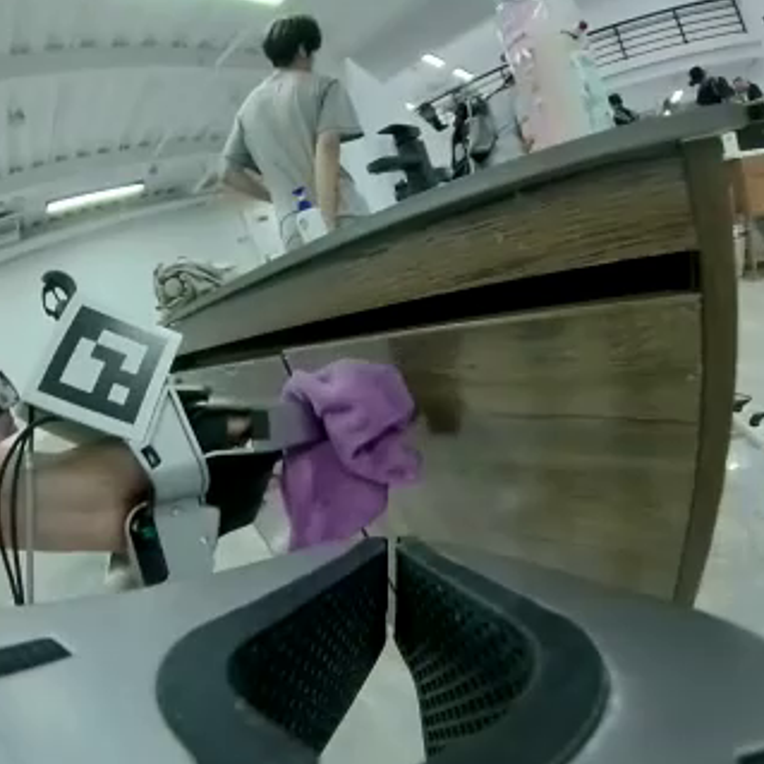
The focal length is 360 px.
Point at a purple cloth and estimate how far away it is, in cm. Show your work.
Pixel: (336, 480)
Opposite edges: (286, 458), (407, 444)
Span in the image = sqrt((407 - 286)^2 + (458 - 444)^2) = 122 px
Physical span: about 9.1 cm
Depth = focal length * physical span / span in the image = 360 * 9.1 / 122 = 26.9 cm
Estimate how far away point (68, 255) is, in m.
3.695
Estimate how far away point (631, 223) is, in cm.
16.0
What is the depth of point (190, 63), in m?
2.186
